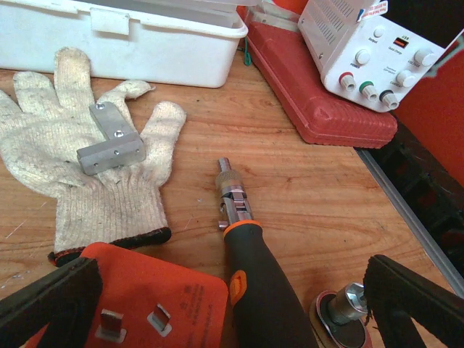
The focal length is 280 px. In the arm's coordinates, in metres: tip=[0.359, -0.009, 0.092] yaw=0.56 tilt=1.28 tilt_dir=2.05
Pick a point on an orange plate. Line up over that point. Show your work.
Orange plate: pixel (145, 304)
Spot straight below the gripper: (218, 295)
Error right in the image ~ -0.027 m
Error up in the image ~ -0.007 m
Image right, in the arm's axes = (cos(yaw), sin(yaw)) = (cos(0.56), sin(0.56)) = (0.847, 0.531)
Image up, in the arm's axes = (-sin(yaw), cos(yaw)) = (-0.531, 0.847)
Move = error right * image right + error up * image up = -0.027 * (0.847, 0.531) + (-0.007) * (-0.531, 0.847) = (-0.019, -0.020) m
Goal = tip + move = (0.359, -0.009) + (-0.019, -0.020) = (0.340, -0.029) m
Length of the move = sqrt((-0.019)**2 + (-0.020)**2) = 0.028 m
Lined up already (within 0.02 m)? 0.028 >= 0.02, so no
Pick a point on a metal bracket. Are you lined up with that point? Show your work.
Metal bracket: pixel (109, 141)
Spot straight below the gripper: (218, 295)
Error right in the image ~ -0.079 m
Error up in the image ~ 0.117 m
Image right, in the arm's axes = (cos(yaw), sin(yaw)) = (cos(0.56), sin(0.56)) = (0.847, 0.531)
Image up, in the arm's axes = (-sin(yaw), cos(yaw)) = (-0.531, 0.847)
Move = error right * image right + error up * image up = -0.079 * (0.847, 0.531) + 0.117 * (-0.531, 0.847) = (-0.129, 0.057) m
Goal = tip + move = (0.359, -0.009) + (-0.129, 0.057) = (0.230, 0.048) m
Length of the move = sqrt((-0.129)**2 + 0.057**2) = 0.141 m
Lined up (within 0.02 m)? 0.141 >= 0.02, so no
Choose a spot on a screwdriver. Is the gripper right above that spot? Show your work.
Screwdriver: pixel (257, 283)
Spot straight below the gripper: (218, 295)
Error right in the image ~ 0.025 m
Error up in the image ~ 0.020 m
Image right, in the arm's axes = (cos(yaw), sin(yaw)) = (cos(0.56), sin(0.56)) = (0.847, 0.531)
Image up, in the arm's axes = (-sin(yaw), cos(yaw)) = (-0.531, 0.847)
Move = error right * image right + error up * image up = 0.025 * (0.847, 0.531) + 0.020 * (-0.531, 0.847) = (0.011, 0.030) m
Goal = tip + move = (0.359, -0.009) + (0.011, 0.030) = (0.370, 0.021) m
Length of the move = sqrt(0.011**2 + 0.030**2) = 0.032 m
Lined up (within 0.02 m)? 0.032 >= 0.02, so no
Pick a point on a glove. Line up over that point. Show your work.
Glove: pixel (59, 148)
Spot straight below the gripper: (218, 295)
Error right in the image ~ -0.117 m
Error up in the image ~ 0.117 m
Image right, in the arm's axes = (cos(yaw), sin(yaw)) = (cos(0.56), sin(0.56)) = (0.847, 0.531)
Image up, in the arm's axes = (-sin(yaw), cos(yaw)) = (-0.531, 0.847)
Move = error right * image right + error up * image up = -0.117 * (0.847, 0.531) + 0.117 * (-0.531, 0.847) = (-0.161, 0.037) m
Goal = tip + move = (0.359, -0.009) + (-0.161, 0.037) = (0.198, 0.028) m
Length of the move = sqrt((-0.161)**2 + 0.037**2) = 0.165 m
Lined up already (within 0.02 m)? 0.165 >= 0.02, so no
